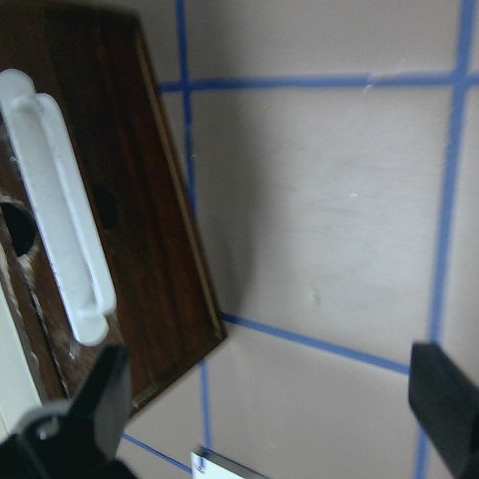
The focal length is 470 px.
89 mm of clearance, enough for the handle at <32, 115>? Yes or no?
yes
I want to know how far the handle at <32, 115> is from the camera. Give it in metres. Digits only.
0.328
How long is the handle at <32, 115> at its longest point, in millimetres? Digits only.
207
